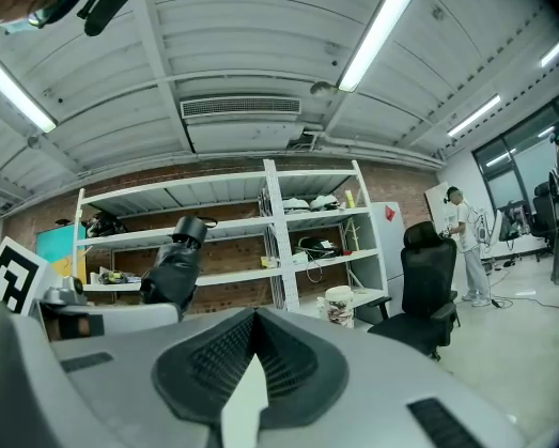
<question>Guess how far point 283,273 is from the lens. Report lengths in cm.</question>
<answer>120.6 centimeters</answer>
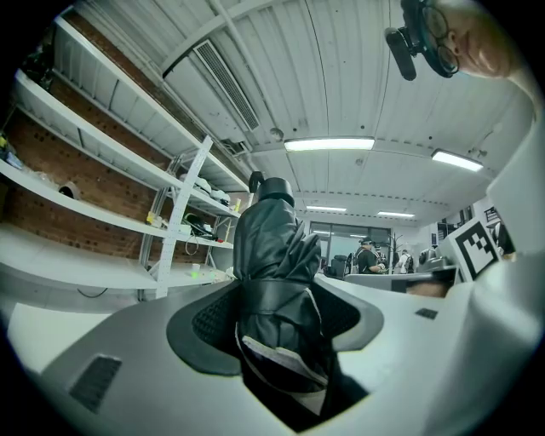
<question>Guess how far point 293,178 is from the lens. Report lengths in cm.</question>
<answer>316.2 centimeters</answer>
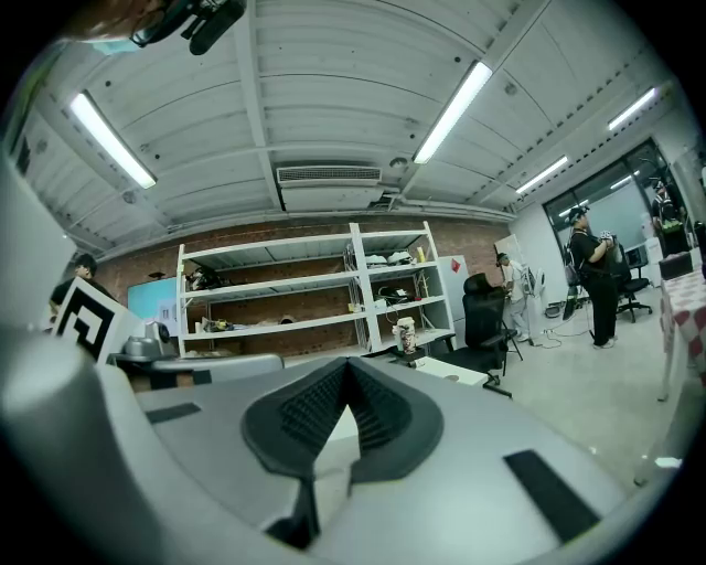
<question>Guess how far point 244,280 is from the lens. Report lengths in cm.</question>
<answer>200.0 centimeters</answer>
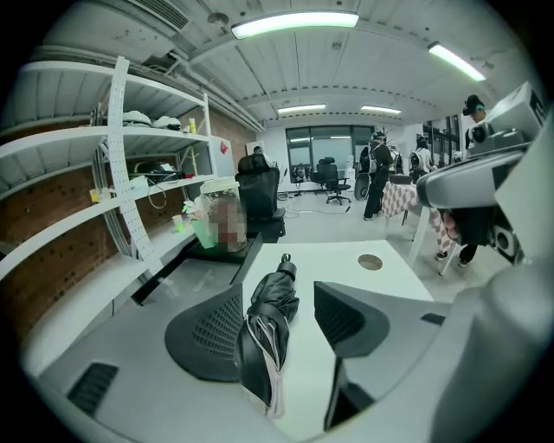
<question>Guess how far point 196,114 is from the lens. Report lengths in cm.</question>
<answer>164.9 centimeters</answer>
